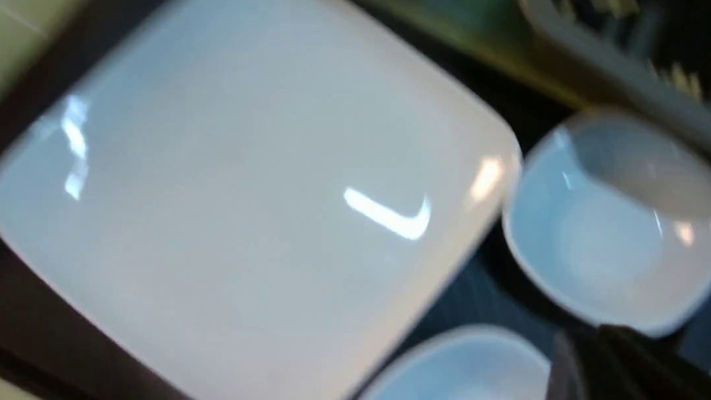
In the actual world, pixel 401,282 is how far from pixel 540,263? Looks like 8.2 centimeters.
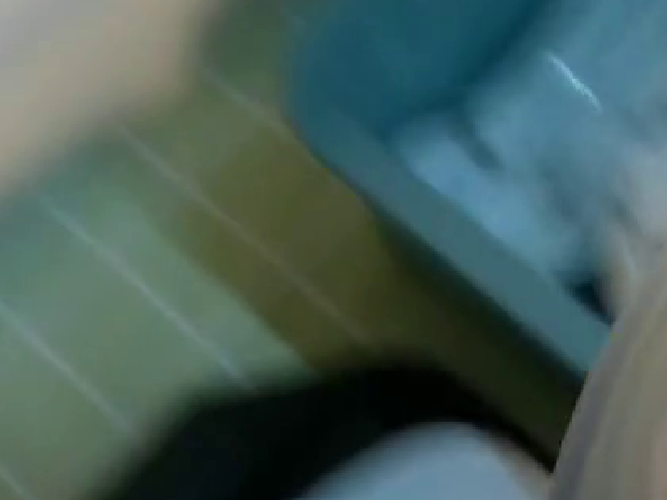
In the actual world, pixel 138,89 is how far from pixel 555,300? Looks like 17.3 centimeters.
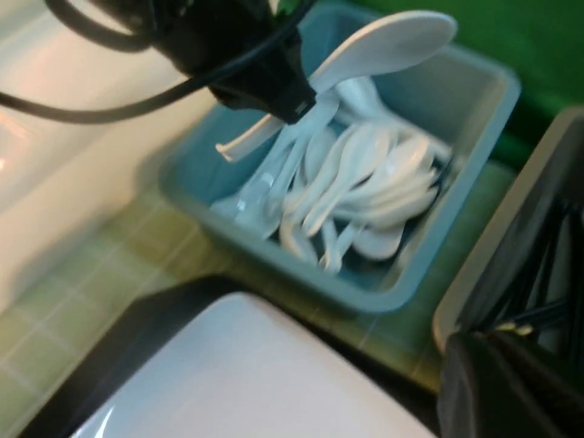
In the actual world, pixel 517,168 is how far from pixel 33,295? Looks like 49.1 centimeters.
